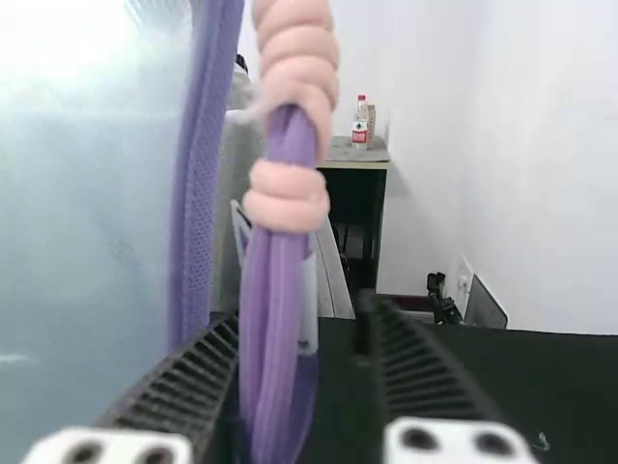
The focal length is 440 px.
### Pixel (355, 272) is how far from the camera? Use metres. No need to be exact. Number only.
2.0

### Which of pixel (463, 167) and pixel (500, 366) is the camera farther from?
pixel (463, 167)

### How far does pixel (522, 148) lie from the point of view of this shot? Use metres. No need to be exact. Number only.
1.2

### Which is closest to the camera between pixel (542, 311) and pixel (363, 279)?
pixel (542, 311)

